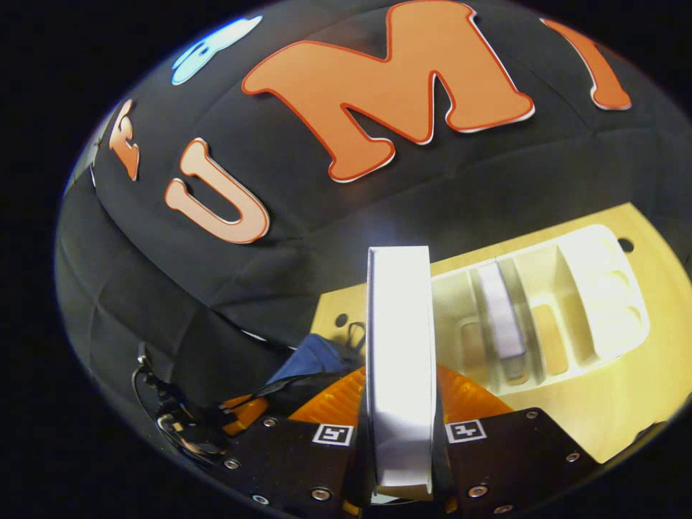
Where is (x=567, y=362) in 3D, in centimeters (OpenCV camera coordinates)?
(43.0, 24.2, 25.6)

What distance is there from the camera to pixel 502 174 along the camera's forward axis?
1.114 feet

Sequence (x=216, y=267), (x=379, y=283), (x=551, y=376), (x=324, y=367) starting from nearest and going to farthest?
(x=379, y=283)
(x=551, y=376)
(x=324, y=367)
(x=216, y=267)

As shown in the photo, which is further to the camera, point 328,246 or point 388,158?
point 328,246

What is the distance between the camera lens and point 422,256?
0.111 metres

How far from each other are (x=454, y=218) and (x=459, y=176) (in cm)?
12.9

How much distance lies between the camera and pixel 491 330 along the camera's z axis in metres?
0.232

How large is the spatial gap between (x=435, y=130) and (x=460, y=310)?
16.43 inches

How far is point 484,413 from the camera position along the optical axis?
2.44 inches

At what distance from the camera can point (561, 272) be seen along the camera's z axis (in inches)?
11.44

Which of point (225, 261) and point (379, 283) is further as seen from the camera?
point (225, 261)

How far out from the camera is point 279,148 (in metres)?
0.372

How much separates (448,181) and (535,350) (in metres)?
0.436

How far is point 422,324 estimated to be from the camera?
0.325ft

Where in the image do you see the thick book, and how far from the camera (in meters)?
(399, 346), 0.097 meters

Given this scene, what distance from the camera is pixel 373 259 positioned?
116mm

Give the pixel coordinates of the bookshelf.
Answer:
(600, 277)

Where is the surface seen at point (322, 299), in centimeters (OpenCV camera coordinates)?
(-9.1, 16.9, 86.1)

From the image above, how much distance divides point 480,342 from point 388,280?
0.470m
